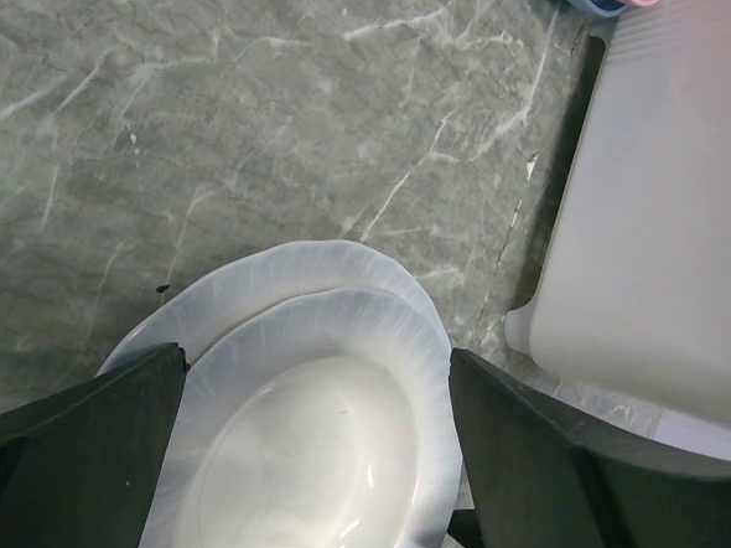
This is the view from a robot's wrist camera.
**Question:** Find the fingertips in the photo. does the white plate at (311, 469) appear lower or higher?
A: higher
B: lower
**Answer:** B

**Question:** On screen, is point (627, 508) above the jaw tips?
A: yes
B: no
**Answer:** B

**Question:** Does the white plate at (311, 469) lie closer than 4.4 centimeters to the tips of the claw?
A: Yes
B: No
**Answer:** B

